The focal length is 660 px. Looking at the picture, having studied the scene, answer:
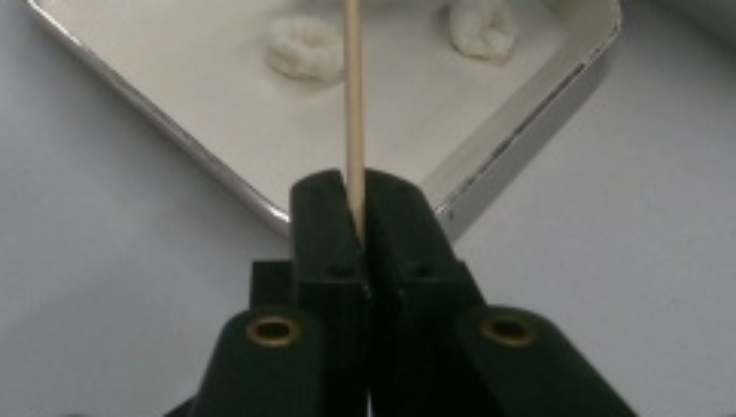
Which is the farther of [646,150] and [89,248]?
[646,150]

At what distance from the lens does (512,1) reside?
23.5cm

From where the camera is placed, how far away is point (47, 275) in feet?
0.47

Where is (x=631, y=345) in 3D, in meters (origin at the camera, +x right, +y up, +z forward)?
(0.063, -0.033, 0.170)

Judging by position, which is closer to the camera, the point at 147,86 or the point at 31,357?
the point at 31,357

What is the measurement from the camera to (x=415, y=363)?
0.244ft

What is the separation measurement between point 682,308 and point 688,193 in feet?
0.13

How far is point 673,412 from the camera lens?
16.2 centimetres

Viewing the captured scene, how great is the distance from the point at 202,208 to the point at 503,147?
78mm

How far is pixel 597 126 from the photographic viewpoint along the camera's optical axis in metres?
0.21

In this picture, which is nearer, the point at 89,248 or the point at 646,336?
the point at 89,248

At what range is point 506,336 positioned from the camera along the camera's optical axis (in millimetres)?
69

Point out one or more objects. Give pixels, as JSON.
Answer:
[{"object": "thin wooden skewer", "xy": [351, 7]}]

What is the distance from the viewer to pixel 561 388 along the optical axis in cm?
6.0

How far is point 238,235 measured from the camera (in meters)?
0.16

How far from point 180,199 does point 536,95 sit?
0.11 meters

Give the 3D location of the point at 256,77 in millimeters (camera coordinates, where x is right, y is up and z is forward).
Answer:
(-33, 38, 189)

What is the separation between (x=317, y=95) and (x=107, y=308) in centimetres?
8.5
